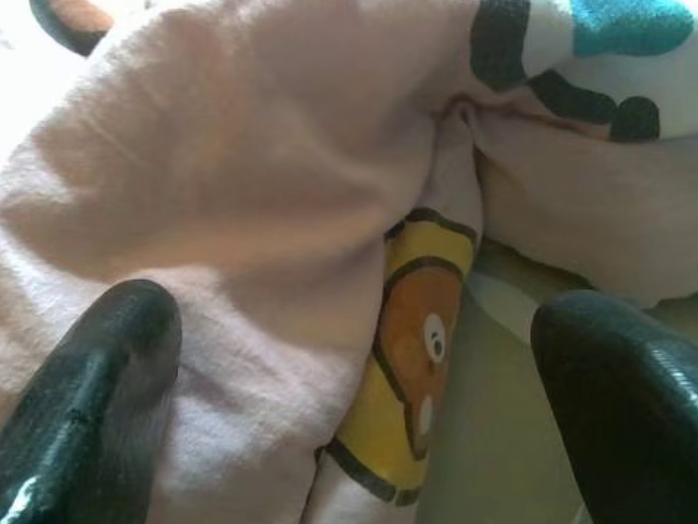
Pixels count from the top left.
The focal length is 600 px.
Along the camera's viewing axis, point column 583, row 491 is 3.5 inches out.
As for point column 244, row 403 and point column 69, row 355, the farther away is point column 244, row 403.
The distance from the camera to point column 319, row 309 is 4.7 inches.
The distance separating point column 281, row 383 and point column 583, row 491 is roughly 2.1 inches.
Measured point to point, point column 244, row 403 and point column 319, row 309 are 1.0 inches apart.
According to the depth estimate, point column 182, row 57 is 4.1 inches from the camera.
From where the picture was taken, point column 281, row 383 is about 4.4 inches away.
